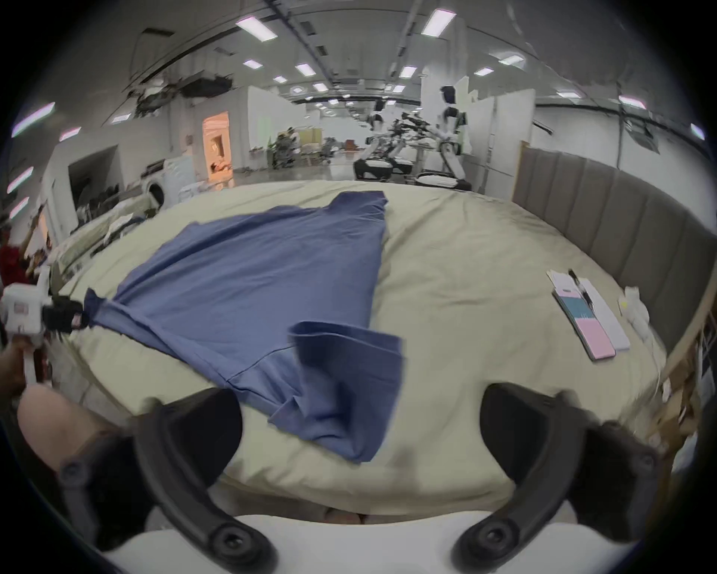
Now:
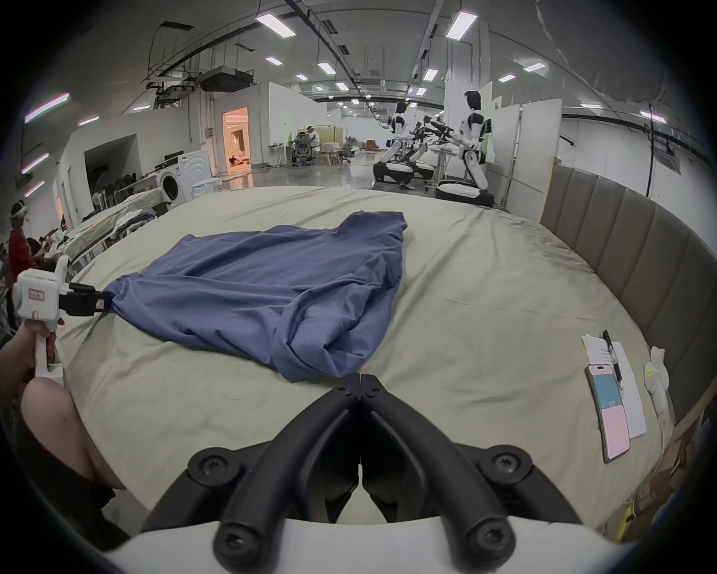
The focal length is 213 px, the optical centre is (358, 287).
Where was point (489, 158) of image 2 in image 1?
[465, 149]
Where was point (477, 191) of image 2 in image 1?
[455, 180]
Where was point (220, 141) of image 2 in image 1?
[200, 148]
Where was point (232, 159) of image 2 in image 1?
[212, 166]
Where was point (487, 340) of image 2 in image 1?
[458, 269]
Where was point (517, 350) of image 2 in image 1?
[486, 276]
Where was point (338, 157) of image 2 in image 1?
[318, 158]
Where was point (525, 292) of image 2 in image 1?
[492, 243]
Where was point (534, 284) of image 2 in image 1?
[501, 239]
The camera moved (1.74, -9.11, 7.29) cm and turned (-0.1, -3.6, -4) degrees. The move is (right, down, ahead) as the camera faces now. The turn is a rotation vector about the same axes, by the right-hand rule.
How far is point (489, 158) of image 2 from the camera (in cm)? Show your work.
Match in image 1: (465, 149)
Lens distortion: too large to triangulate
Depth by eye ~ 252.5 cm
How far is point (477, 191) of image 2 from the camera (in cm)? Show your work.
Match in image 1: (455, 180)
Lens distortion: too large to triangulate
Depth by eye ~ 208.1 cm
